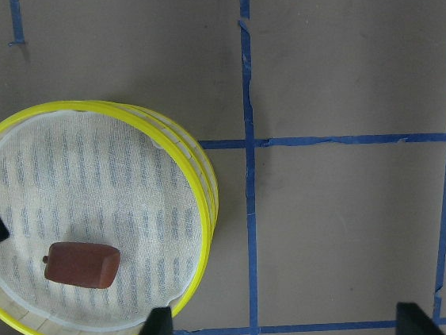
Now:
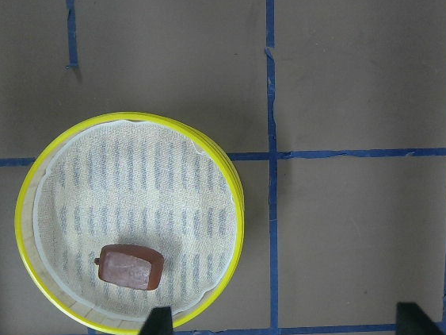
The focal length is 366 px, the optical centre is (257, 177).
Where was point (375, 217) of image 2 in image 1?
[363, 209]
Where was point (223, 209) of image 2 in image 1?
[189, 209]
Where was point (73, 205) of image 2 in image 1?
[18, 206]
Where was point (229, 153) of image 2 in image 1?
[201, 141]
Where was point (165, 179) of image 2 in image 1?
[122, 176]
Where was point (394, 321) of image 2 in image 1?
[383, 319]
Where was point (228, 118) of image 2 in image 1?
[198, 101]
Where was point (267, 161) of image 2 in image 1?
[243, 149]
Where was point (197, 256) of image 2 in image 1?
[162, 260]
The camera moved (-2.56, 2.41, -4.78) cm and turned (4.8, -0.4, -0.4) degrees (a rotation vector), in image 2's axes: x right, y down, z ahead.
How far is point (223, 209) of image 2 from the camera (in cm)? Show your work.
Match in image 1: (189, 209)
Lens distortion: small
Without the rotation = (189, 209) rotated by (-4.8, 0.4, 0.4) degrees = (191, 240)
Shift in x = 191 - 223 = -32 px
Pixels from centre = 191 - 257 = -66 px
Depth = (focal length * move right - pixels from centre * move ahead) / shift = (366 * (-2.56) - (-66) * (-4.78)) / (-32) = (-936.96 - 315.48) / (-32) = -1252.44 / (-32) = 39.1 cm
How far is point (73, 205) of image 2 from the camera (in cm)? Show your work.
Match in image 1: (18, 206)
Lens distortion: small
Without the rotation = (18, 206) rotated by (-4.8, 0.4, 0.4) degrees = (19, 235)
Shift in x = 19 - 73 = -54 px
Pixels from centre = 19 - 257 = -238 px
Depth = (focal length * move right - pixels from centre * move ahead) / shift = (366 * (-2.56) - (-238) * (-4.78)) / (-54) = (-936.96 - 1137.64) / (-54) = -2074.6 / (-54) = 38.4 cm
